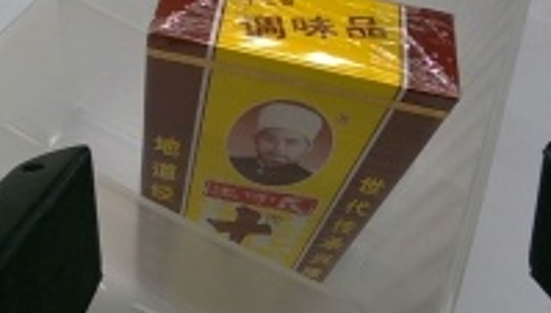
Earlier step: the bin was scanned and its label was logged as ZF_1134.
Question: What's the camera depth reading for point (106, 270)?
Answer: 205 mm.

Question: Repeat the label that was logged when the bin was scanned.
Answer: The bin's label was logged as ZF_1134.

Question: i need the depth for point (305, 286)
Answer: 152 mm.

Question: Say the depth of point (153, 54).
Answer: 109 mm.

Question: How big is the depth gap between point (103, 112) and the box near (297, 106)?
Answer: 117 mm.

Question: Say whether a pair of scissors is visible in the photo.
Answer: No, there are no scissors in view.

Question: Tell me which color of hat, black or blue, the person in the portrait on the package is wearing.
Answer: Neither, the hat in the portrait is white.

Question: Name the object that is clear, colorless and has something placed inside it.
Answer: A translucent plastic container

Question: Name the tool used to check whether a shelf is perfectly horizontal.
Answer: A spirit level

